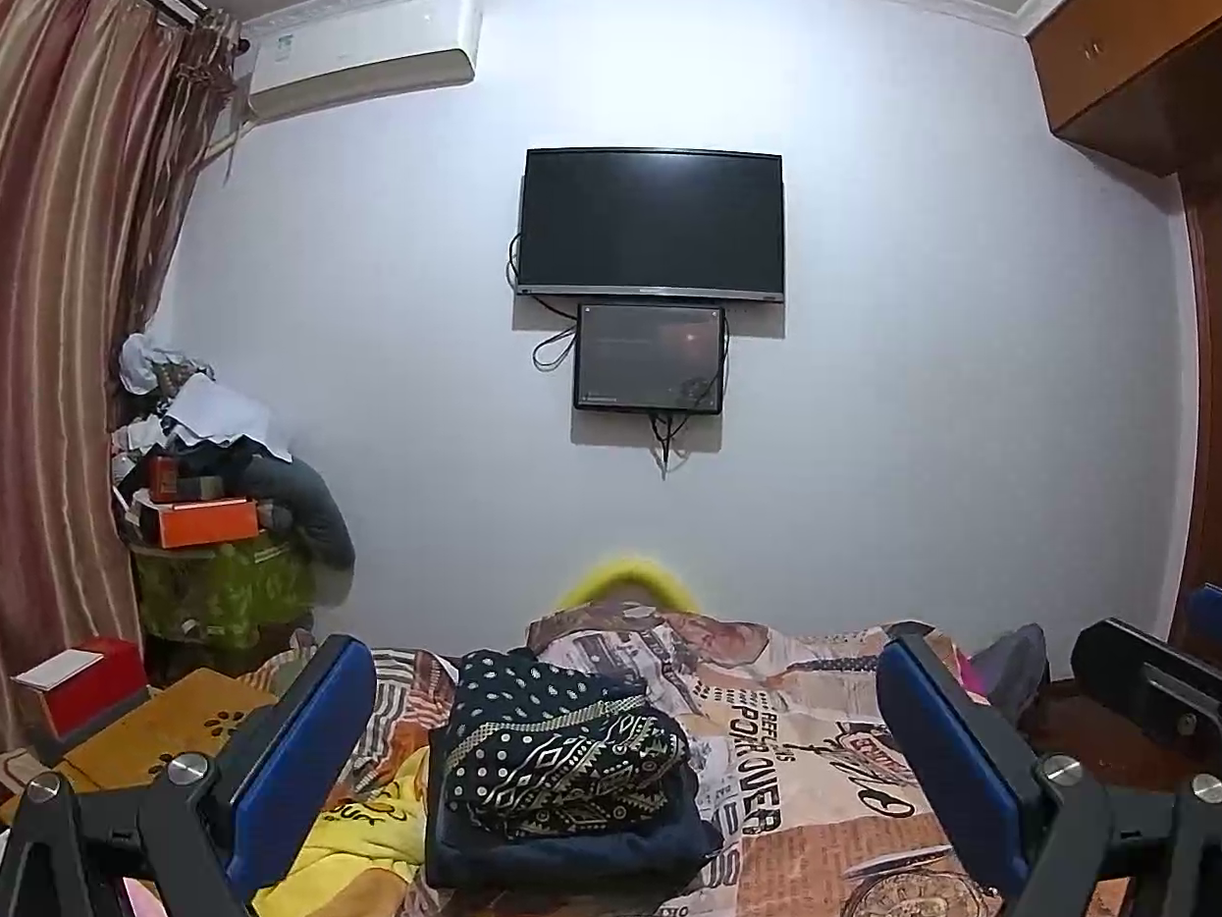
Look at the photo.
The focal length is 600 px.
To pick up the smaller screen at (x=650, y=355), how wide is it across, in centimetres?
Looks like 40.1 cm.
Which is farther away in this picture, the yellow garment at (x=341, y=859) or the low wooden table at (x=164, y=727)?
Farther: the low wooden table
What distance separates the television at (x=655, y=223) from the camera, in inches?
Around 60.2 in.
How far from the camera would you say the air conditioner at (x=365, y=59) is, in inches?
56.9 in or so.
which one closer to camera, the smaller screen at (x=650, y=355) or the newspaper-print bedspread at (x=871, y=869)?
That's the newspaper-print bedspread.
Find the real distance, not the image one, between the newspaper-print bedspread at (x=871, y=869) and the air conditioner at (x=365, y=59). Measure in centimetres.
I'd say 220.7 cm.
